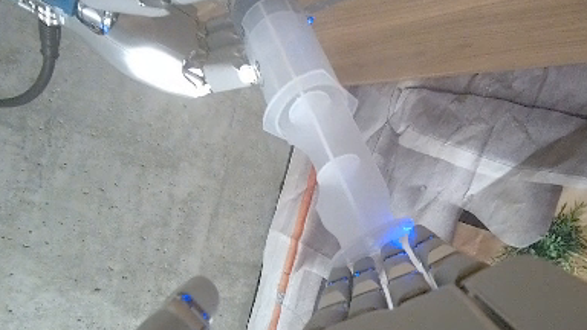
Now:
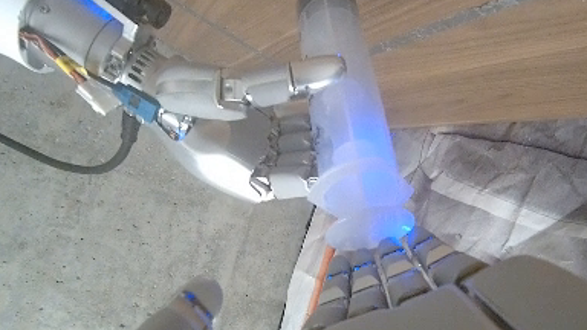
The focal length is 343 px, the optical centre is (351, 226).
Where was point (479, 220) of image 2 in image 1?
[443, 171]
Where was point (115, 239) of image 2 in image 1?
[82, 202]
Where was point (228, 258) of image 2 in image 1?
[202, 221]
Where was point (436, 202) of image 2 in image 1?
[403, 156]
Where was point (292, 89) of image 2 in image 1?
moved
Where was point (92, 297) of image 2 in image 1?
[63, 261]
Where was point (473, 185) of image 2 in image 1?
[437, 138]
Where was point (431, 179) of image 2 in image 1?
[399, 134]
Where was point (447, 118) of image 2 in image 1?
[412, 71]
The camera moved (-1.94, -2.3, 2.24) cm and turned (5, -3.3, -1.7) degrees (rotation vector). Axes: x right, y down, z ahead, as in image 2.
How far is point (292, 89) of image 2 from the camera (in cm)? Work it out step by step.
Same point in image 1: it moved, so can't triangulate
Depth: about 21.2 cm
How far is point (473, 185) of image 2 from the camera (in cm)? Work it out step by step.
Same point in image 1: (437, 138)
Lens distortion: small, but non-square pixels can throw off triangulation
Depth: about 62.7 cm
